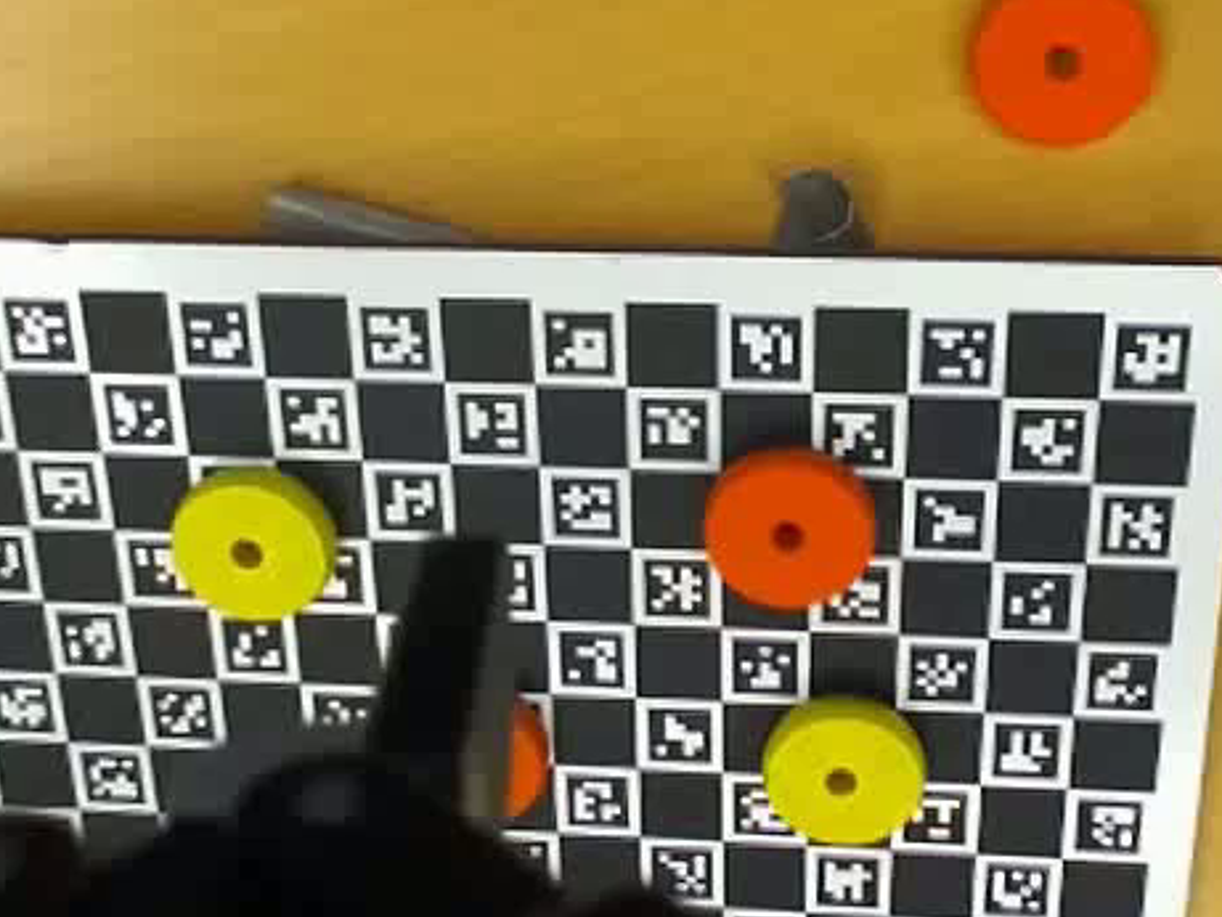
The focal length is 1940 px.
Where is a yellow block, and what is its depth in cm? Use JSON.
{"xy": [844, 748], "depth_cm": 44.0}
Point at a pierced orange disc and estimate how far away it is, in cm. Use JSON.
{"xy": [1056, 46], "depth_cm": 39.3}
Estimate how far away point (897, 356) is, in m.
0.408
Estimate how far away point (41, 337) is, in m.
0.428
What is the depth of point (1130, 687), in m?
0.435
